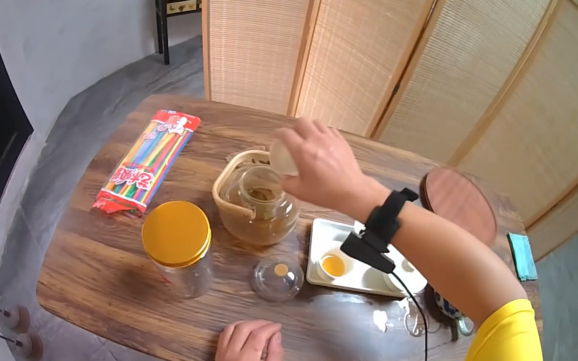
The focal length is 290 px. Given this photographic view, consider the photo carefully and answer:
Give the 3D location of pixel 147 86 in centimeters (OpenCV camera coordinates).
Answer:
(-97.7, -70.3, 179.0)

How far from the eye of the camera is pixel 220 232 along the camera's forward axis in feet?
1.65

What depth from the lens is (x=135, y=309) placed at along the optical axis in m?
0.37

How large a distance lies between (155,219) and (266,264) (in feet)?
0.72

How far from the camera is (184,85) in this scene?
1997mm

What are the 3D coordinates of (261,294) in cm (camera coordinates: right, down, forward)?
(-4.4, 18.3, 43.4)

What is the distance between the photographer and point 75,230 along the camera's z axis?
1.461ft

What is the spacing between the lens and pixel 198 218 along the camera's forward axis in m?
0.33

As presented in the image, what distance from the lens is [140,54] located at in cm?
187.1

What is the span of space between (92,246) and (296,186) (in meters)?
0.38

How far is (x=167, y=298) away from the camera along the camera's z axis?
399mm

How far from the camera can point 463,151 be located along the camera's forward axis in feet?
3.98

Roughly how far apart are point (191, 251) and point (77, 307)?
272 millimetres

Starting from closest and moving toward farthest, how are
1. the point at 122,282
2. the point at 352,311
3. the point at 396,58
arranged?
the point at 122,282 → the point at 352,311 → the point at 396,58

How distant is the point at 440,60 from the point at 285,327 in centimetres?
98.0

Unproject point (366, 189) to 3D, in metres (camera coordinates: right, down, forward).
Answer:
(0.091, 0.009, 0.328)

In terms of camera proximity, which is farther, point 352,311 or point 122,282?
point 352,311

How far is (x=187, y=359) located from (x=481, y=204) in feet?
2.56

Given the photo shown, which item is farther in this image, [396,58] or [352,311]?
[396,58]

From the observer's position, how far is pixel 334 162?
34.6cm

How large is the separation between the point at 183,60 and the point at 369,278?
2.27m

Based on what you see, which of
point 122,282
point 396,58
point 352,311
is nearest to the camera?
point 122,282

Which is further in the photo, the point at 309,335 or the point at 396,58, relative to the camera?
the point at 396,58
